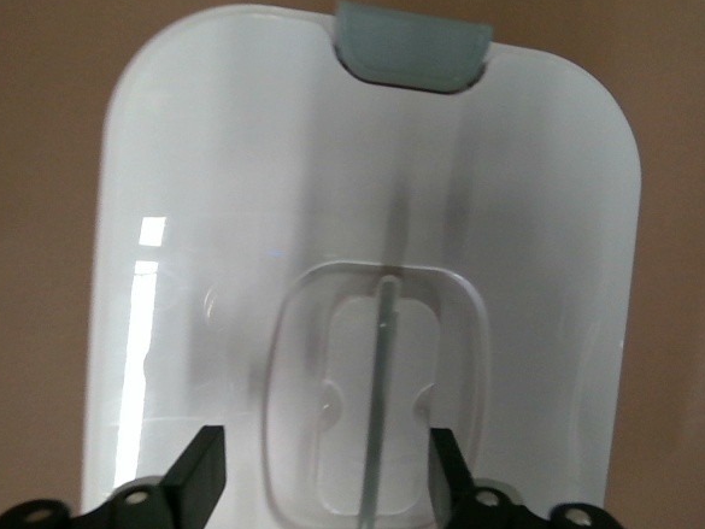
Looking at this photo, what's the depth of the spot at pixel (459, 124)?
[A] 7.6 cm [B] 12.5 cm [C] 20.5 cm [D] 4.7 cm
C
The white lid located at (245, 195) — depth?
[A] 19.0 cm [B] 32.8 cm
A
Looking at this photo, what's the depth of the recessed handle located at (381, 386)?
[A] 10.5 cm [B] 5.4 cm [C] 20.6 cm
C
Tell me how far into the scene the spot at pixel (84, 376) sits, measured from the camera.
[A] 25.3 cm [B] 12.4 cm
A
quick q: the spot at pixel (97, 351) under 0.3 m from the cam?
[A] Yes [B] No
A
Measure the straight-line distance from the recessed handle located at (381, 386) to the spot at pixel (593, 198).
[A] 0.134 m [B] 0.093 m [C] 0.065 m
A
